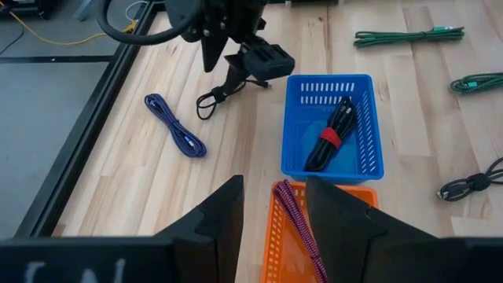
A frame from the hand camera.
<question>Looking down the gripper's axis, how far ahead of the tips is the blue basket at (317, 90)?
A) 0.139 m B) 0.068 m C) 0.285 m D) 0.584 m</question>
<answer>C</answer>
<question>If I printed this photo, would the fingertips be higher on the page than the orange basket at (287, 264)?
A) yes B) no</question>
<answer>A</answer>
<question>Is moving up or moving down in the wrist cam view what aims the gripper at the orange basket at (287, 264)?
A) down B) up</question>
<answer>A</answer>
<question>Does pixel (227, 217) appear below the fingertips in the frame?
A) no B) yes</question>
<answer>B</answer>
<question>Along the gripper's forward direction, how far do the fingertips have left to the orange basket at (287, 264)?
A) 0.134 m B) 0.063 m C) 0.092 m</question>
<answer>A</answer>
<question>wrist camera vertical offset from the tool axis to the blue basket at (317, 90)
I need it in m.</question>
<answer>0.001 m up</answer>
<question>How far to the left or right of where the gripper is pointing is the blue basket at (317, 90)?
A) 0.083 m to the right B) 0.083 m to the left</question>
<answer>A</answer>
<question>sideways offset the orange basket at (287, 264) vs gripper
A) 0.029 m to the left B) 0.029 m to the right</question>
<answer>B</answer>
